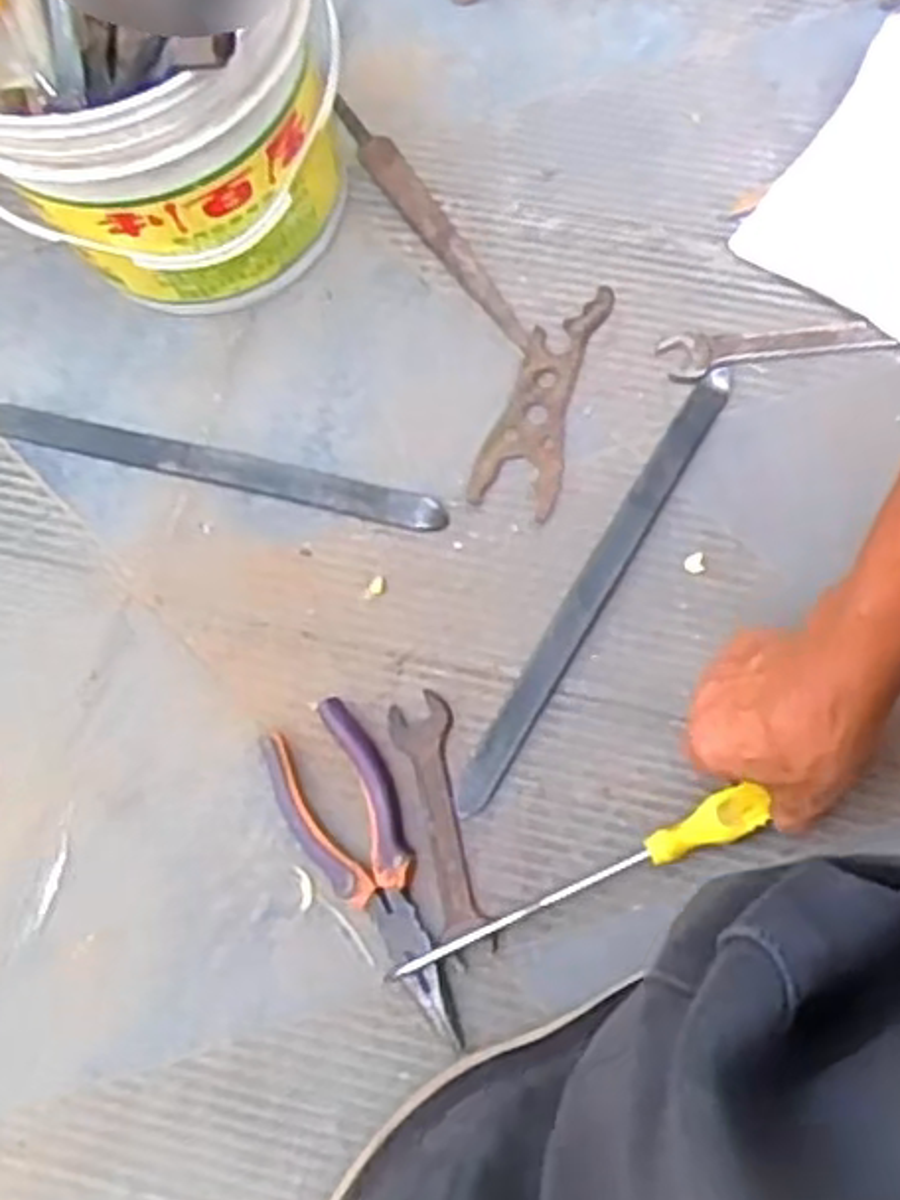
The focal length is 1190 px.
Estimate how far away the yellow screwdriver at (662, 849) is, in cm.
59.9
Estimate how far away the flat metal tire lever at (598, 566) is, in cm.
66.7
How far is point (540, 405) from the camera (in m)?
0.706
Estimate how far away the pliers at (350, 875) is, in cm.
61.1
